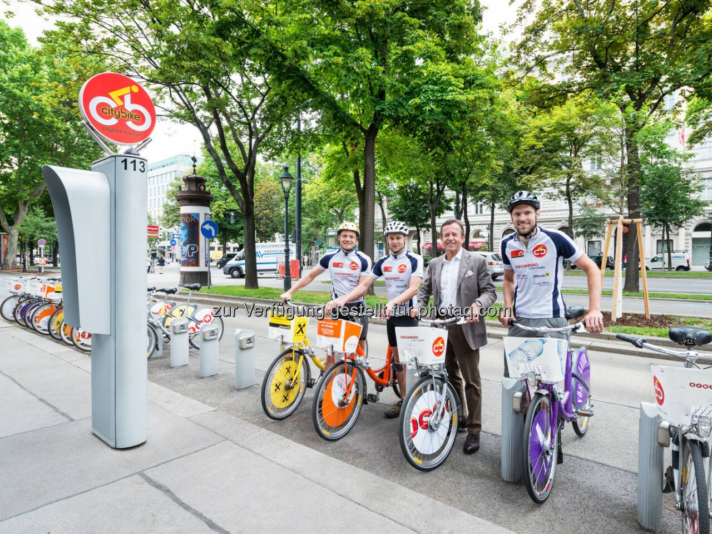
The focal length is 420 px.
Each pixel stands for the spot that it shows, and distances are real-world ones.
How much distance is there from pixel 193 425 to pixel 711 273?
35102 millimetres

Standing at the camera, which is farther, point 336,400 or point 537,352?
point 336,400

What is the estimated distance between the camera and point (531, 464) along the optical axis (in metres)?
2.71

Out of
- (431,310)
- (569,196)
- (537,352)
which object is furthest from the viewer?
(569,196)

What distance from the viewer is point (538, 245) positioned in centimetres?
332

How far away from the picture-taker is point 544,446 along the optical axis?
9.30 ft

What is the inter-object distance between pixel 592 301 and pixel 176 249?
24449mm

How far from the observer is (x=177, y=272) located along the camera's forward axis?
147 feet

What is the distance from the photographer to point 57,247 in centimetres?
5086

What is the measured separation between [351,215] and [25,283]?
38.5 m

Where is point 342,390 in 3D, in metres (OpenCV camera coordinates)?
(-0.12, 1.15, 3.92)

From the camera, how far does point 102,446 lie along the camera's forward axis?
11.8 feet

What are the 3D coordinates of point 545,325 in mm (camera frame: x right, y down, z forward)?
(1509, 463, 3280)

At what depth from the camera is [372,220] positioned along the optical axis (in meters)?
14.0

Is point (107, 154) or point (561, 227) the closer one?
point (107, 154)

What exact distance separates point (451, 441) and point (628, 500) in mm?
1266

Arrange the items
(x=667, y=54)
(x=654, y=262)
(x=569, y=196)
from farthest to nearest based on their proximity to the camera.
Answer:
(x=654, y=262) > (x=569, y=196) > (x=667, y=54)

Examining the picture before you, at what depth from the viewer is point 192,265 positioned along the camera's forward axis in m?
20.0

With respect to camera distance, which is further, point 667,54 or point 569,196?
point 569,196

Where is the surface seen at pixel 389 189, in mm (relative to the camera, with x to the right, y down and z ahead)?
(2695, -6190, 33616)

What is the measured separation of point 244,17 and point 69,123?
2571 centimetres

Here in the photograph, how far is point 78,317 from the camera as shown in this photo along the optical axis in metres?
3.76

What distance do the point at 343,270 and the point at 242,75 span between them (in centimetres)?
1250
